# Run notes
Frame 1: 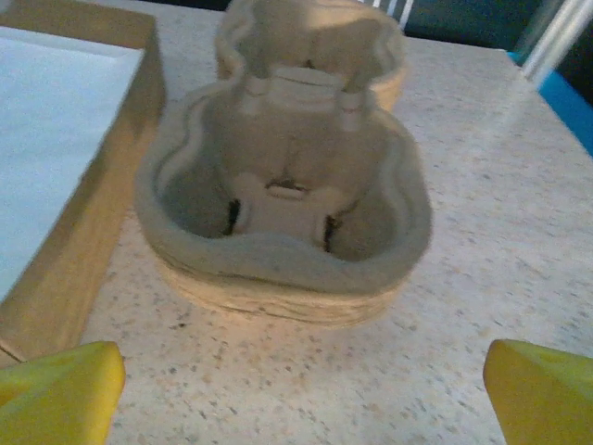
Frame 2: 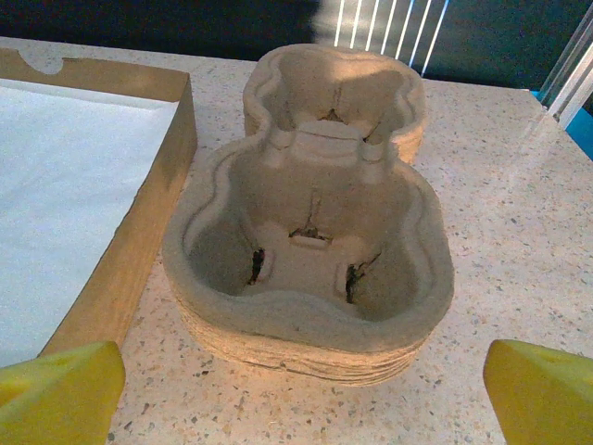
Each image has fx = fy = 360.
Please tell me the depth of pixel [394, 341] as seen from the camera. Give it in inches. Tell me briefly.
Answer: Pixel [394, 341] is at a depth of 4.3 inches.
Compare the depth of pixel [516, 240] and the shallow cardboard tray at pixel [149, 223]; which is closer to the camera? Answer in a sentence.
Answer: Of pixel [516, 240] and the shallow cardboard tray at pixel [149, 223], nearest the camera position is the shallow cardboard tray at pixel [149, 223].
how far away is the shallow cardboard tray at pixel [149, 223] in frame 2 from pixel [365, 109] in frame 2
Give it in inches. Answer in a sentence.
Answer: From pixel [365, 109] in frame 2 to the shallow cardboard tray at pixel [149, 223] in frame 2 it is 6.3 inches.
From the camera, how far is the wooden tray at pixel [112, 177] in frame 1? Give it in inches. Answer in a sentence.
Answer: The estimated depth of the wooden tray at pixel [112, 177] in frame 1 from the camera is 6.7 inches.
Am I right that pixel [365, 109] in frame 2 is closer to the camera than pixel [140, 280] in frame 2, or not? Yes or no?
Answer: no
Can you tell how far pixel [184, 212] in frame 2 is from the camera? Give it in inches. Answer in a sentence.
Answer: The distance from the camera to pixel [184, 212] in frame 2 is 5.4 inches.
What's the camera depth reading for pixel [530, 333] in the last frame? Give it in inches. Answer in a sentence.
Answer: The camera's distance to pixel [530, 333] in the last frame comes out to 7.8 inches.
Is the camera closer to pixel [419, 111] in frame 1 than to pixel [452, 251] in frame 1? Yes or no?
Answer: no
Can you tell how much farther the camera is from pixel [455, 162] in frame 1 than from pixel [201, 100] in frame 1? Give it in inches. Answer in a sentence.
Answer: The range offset of pixel [455, 162] in frame 1 beyond pixel [201, 100] in frame 1 is 4.7 inches.
